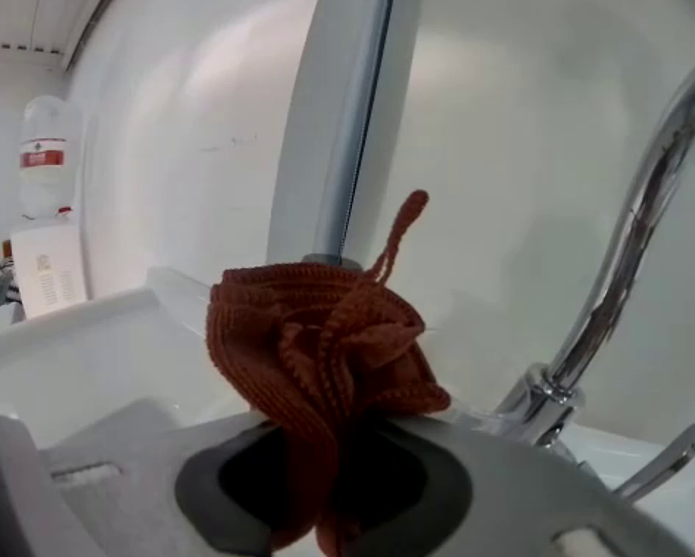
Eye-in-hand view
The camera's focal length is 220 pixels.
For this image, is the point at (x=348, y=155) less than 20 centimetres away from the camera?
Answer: nope
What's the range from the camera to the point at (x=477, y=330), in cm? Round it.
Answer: around 32 centimetres
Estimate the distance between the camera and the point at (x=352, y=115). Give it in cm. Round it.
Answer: around 31 centimetres
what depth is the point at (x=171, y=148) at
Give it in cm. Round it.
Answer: around 27 centimetres
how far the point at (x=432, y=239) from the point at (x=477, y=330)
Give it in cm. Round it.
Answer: around 16 centimetres
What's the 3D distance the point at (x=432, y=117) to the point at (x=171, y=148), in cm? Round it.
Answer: around 41 centimetres
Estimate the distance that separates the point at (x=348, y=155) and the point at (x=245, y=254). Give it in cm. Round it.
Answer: around 22 centimetres
